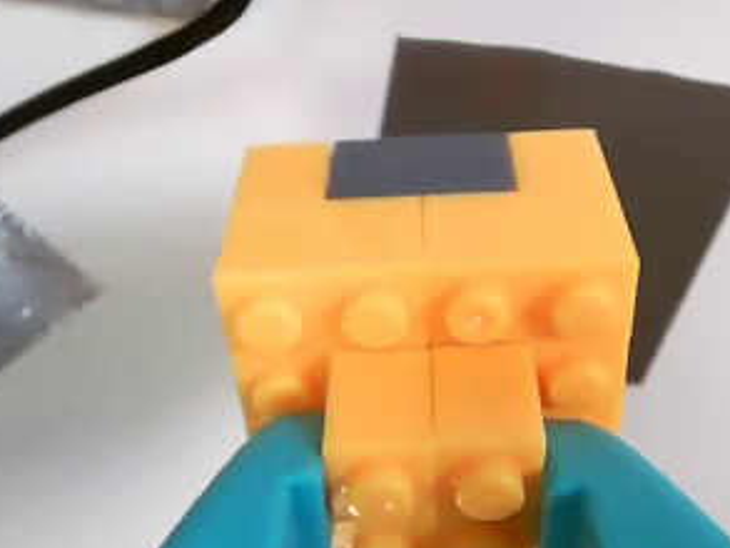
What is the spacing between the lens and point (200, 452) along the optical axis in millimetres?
147

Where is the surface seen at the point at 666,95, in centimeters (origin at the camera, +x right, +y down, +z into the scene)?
(3.5, -2.1, 11.0)

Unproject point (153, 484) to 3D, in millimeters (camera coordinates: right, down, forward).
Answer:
(-35, 34, 152)

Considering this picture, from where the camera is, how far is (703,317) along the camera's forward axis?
0.429 ft

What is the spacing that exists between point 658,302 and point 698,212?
0.049ft

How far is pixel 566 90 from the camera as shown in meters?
0.109

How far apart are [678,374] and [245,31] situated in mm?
80

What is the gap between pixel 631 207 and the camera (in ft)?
0.393

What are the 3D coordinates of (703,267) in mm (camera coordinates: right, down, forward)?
(45, -1, 125)

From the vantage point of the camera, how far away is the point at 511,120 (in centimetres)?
11.1

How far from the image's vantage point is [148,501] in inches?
6.10

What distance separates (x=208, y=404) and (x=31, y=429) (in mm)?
28

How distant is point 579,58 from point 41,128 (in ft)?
0.211

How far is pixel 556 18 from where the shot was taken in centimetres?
10.4

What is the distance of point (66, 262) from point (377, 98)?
0.157 feet

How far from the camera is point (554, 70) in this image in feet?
0.354

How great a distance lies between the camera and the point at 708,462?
14.8 cm

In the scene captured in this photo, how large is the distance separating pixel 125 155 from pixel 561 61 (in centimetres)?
5.3
